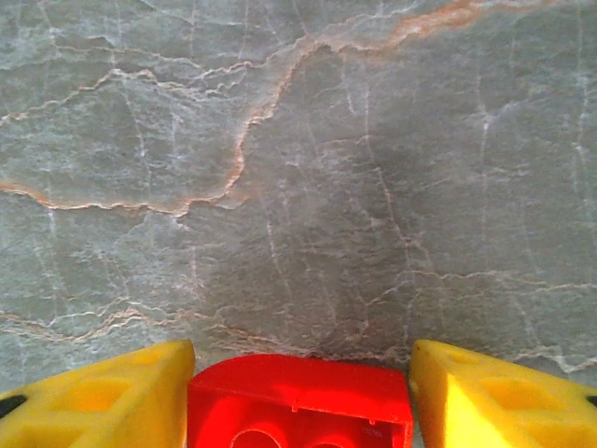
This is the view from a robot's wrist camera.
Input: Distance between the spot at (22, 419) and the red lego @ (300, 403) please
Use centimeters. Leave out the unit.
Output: 4.7
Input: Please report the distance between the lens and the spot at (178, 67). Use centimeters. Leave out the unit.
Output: 9.6
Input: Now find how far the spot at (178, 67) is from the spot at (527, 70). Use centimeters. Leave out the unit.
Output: 8.5
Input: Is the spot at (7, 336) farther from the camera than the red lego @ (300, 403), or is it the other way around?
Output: spot at (7, 336)
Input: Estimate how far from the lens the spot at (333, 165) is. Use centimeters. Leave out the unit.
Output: 9.1
